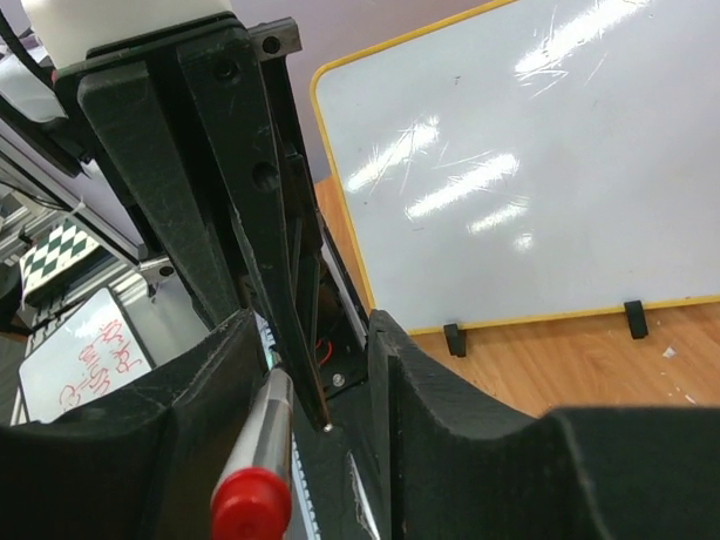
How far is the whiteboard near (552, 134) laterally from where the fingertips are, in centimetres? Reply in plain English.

For the fingers to line up with the whiteboard near (552, 134), the hand should shift 18.7 centimetres right.

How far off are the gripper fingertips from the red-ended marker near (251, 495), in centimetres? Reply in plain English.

Measured from the fingertips, the red-ended marker near (251, 495) is 8.3 centimetres away.

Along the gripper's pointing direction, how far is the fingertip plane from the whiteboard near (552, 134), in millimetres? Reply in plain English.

Moving straight along its axis, the tool tip reaches the level of the whiteboard near (552, 134) after 264 millimetres.

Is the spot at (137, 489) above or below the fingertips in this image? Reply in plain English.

The spot at (137, 489) appears below the fingertips in the image.

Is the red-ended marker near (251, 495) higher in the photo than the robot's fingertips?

No.

